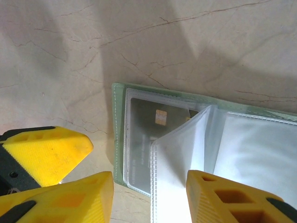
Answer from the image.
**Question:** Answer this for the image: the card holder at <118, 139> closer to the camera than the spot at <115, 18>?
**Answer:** Nope.

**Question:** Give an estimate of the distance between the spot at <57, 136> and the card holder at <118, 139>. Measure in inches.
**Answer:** 2.0 inches.

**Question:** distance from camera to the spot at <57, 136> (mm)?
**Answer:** 149 millimeters.

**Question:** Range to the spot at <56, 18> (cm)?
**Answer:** 17.4 centimeters.

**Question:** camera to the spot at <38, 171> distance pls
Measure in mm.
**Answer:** 150 millimeters.

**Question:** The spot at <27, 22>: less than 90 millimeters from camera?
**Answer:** Nope.

